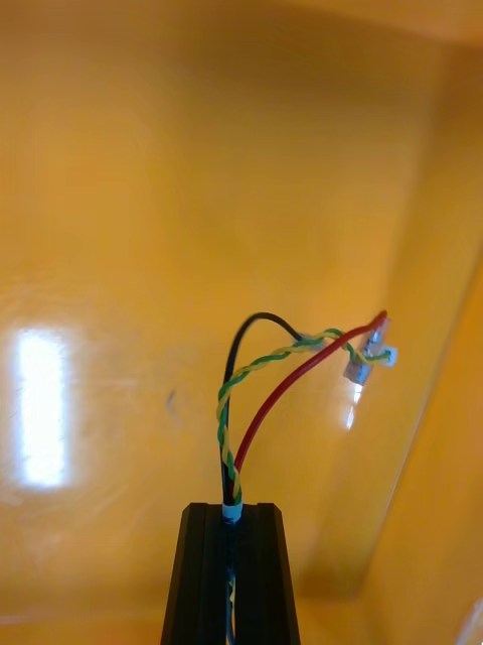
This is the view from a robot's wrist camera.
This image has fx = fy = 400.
Q: Along the viewing direction, how far away is pixel (366, 70)?
A: That's 14.5 centimeters.
Q: How far away does pixel (231, 436) sit from the point where this was shot?
A: Roughly 19.6 centimeters from the viewpoint.
Q: Give me the depth of pixel (157, 85).
A: I'd say 13.7 centimeters.
Q: Between pixel (350, 63) and pixel (280, 336), what's closest to the camera?
A: Should be pixel (350, 63).
